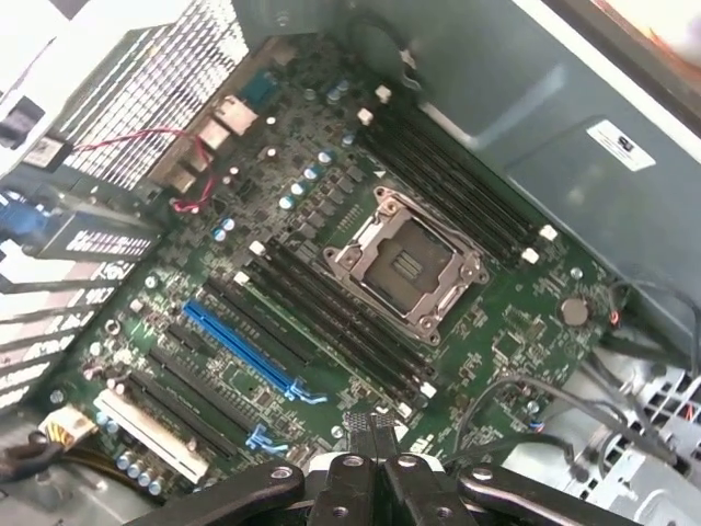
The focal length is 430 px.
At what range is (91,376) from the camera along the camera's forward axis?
284 mm

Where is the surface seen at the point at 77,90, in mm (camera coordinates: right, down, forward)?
(-96, -63, 151)

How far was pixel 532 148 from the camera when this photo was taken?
255 millimetres

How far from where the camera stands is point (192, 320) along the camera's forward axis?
0.977 ft

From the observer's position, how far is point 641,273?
0.946ft

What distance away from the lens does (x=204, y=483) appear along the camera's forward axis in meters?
0.297

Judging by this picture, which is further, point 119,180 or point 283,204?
point 283,204

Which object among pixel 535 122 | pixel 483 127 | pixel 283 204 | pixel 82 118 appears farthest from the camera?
pixel 283 204

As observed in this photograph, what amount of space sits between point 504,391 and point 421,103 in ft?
0.700

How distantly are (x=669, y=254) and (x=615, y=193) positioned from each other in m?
0.053

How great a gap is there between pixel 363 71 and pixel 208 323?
207 mm

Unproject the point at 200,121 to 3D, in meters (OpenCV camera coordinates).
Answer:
(-0.094, -0.093, 0.272)

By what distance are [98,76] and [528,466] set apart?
36.1cm

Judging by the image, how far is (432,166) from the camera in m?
0.306

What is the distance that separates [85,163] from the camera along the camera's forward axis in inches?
8.12

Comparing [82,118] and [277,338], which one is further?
[277,338]

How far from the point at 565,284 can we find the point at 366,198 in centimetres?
15.8

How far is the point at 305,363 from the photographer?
29.3 cm

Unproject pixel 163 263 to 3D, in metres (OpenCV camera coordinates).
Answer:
(-0.129, -0.003, 0.299)

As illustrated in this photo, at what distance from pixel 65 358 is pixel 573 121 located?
1.134 feet

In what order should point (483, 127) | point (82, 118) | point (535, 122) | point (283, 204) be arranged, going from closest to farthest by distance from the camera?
point (82, 118) → point (535, 122) → point (483, 127) → point (283, 204)

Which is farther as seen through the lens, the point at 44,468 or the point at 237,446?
the point at 237,446

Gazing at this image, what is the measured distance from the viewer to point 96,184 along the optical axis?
0.226 m
